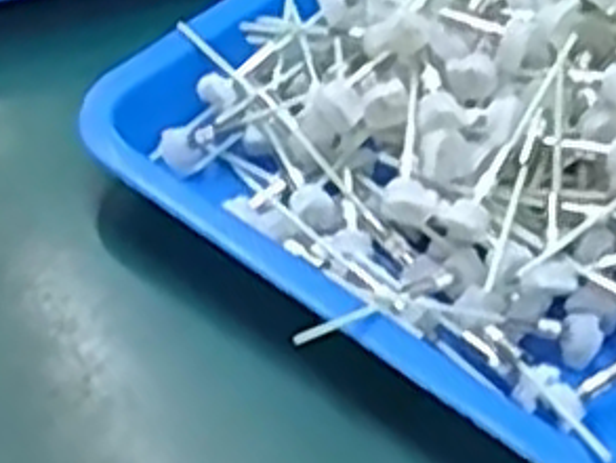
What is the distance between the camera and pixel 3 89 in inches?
22.07

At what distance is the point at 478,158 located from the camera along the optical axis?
45.9 cm

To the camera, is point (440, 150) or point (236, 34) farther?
point (236, 34)

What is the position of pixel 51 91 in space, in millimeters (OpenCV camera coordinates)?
(-111, -61, 550)

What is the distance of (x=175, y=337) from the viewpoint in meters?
0.47

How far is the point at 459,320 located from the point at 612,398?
5.8 cm

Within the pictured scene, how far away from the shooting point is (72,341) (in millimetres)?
467

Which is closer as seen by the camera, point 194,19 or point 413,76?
point 413,76

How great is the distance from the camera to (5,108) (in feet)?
1.80

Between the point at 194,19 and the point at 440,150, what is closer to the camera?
the point at 440,150

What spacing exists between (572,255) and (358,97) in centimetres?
9.7

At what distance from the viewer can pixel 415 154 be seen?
1.488ft

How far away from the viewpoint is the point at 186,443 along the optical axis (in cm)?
43.3

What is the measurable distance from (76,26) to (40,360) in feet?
0.59

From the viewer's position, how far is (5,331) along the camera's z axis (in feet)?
1.57

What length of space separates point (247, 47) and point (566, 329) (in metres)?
0.18

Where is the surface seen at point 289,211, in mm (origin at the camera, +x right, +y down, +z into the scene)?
(-7, -7, 472)

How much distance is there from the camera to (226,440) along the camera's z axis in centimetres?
43.3

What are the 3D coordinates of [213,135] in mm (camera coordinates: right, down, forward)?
(-38, -38, 509)

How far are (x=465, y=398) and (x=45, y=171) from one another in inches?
8.41

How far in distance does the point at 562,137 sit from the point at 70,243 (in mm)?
195
